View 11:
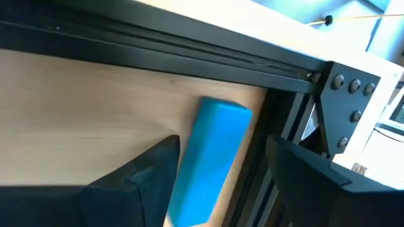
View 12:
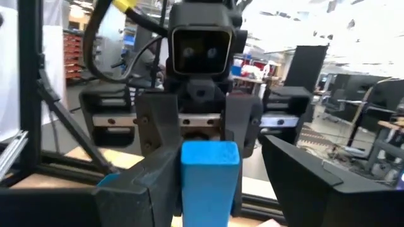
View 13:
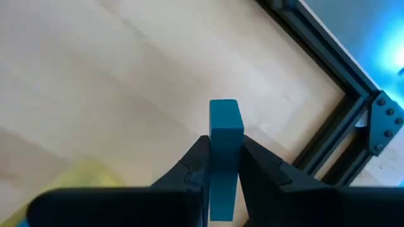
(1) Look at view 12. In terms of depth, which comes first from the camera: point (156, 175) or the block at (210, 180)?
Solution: point (156, 175)
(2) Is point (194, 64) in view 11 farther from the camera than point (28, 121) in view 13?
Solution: no
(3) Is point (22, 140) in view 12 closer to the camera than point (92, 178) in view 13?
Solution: no
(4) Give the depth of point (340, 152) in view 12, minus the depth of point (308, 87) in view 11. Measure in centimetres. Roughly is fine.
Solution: 345
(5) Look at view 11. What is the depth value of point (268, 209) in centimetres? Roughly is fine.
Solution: 14
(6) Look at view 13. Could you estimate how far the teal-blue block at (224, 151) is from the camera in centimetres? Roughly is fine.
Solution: 9
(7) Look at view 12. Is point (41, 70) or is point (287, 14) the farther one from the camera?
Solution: point (287, 14)
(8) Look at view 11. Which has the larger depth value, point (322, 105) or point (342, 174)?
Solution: point (322, 105)
